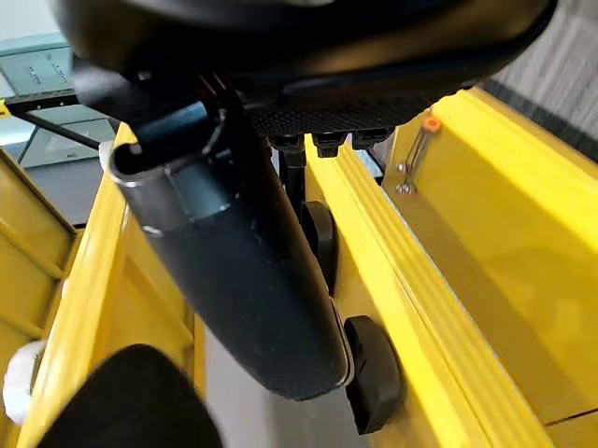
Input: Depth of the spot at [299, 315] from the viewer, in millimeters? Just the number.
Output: 69
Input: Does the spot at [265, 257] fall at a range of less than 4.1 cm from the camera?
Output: No
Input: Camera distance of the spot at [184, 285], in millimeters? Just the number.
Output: 62
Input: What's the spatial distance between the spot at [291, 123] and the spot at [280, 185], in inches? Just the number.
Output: 0.7
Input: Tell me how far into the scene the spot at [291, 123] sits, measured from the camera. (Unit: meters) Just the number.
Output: 0.061
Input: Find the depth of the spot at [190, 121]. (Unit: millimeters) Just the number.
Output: 48
